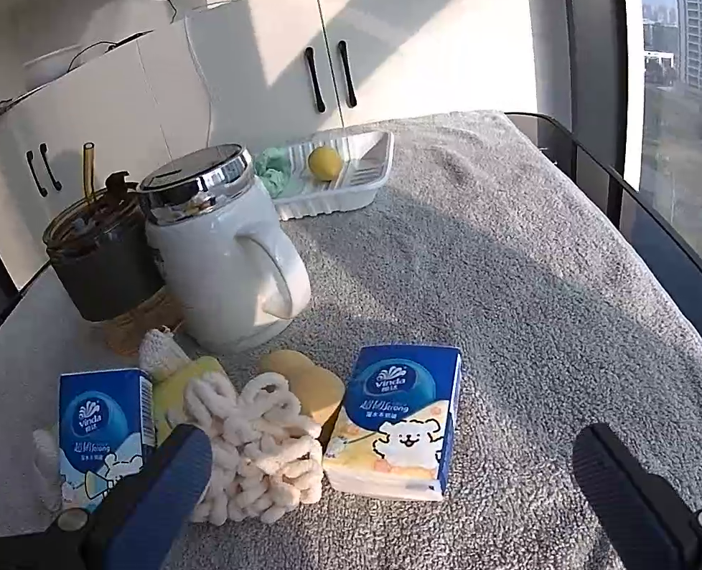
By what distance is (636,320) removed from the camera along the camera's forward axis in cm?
23.2

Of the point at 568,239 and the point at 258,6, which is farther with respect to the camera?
the point at 258,6

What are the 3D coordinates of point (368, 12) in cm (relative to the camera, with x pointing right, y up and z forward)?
(2.1, 50.0, 69.5)

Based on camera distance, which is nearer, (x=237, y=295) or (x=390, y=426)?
(x=390, y=426)

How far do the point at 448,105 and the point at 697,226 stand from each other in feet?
2.060

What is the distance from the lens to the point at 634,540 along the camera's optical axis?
6.2cm

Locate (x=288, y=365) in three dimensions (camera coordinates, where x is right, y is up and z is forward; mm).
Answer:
(-32, -41, 221)

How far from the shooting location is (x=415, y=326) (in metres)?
0.273

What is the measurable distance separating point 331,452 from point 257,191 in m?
0.162

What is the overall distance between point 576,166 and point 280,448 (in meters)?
0.457

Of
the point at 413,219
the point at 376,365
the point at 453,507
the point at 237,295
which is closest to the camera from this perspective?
the point at 453,507

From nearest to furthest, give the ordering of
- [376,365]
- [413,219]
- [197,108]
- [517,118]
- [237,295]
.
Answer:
[376,365] → [237,295] → [413,219] → [517,118] → [197,108]

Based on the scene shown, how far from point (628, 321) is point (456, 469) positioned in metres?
0.148

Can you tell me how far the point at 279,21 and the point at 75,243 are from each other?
0.659 metres

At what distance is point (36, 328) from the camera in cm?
38.9

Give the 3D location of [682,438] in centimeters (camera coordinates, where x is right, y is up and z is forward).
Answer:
(15.9, -7.4, 15.9)

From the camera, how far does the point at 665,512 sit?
2.30 inches

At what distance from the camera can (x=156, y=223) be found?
24.9 cm

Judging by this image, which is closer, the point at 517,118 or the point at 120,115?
the point at 517,118

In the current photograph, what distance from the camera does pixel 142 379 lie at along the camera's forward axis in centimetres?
20.7

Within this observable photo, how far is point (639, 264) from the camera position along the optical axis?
274mm

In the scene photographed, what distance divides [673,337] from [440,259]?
0.591 ft

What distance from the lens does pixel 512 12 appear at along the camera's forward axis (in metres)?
0.662
